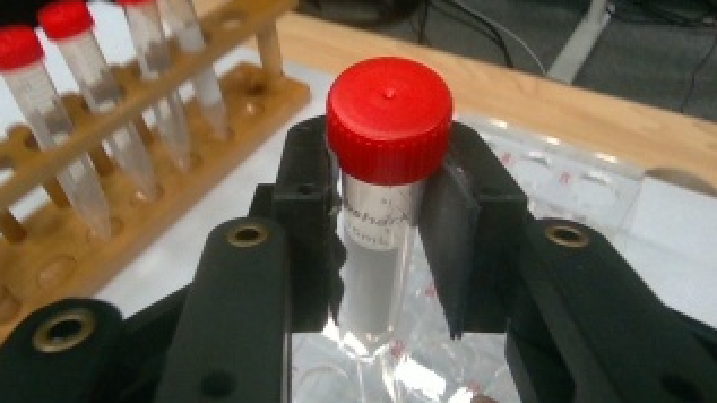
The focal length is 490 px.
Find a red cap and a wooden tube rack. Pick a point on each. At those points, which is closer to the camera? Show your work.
Red cap: pixel (387, 98), depth ≈ 6.9 cm
Wooden tube rack: pixel (46, 263), depth ≈ 25.5 cm
Compare the depths: 6.9 < 25.5
Closer to the camera: red cap
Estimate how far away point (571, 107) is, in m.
0.367
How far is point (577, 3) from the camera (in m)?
1.676
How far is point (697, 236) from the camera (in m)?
0.254
